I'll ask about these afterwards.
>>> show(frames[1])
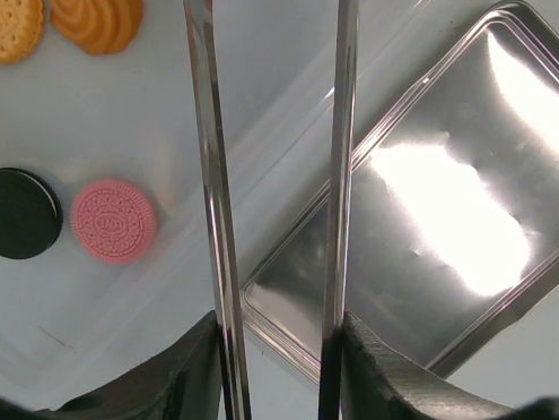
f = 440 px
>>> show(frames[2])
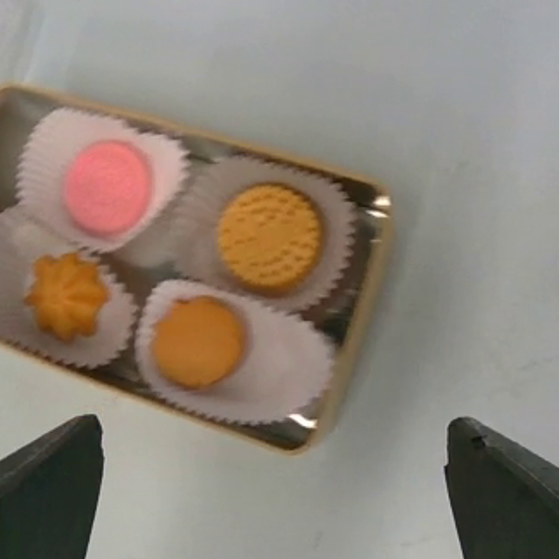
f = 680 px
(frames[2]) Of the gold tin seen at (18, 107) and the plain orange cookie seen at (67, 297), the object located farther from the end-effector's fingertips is the gold tin.
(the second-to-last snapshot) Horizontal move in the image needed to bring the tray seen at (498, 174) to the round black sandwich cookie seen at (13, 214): left.
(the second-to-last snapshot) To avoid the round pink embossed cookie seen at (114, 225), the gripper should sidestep right.
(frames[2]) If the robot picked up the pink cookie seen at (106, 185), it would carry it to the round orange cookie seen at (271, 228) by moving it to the right in the frame.
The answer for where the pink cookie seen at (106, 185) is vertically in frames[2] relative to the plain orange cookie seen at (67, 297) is up.
